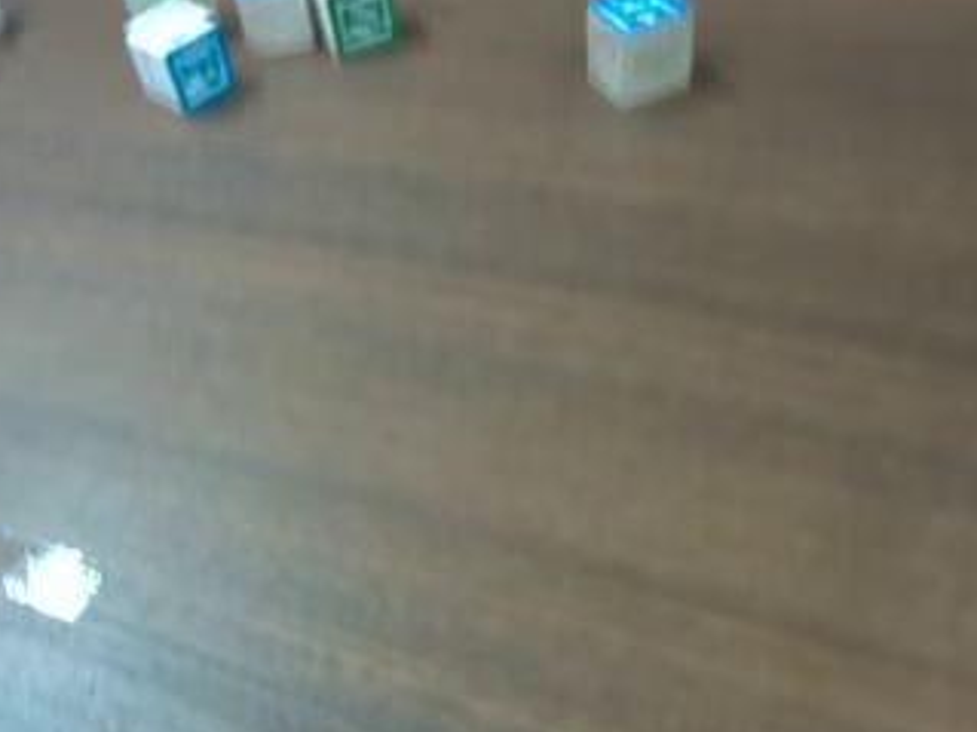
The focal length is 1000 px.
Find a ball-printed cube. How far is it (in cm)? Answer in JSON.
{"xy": [641, 10], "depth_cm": 36.4}
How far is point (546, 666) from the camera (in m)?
0.235
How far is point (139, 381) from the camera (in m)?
0.317
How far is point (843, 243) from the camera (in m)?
0.313
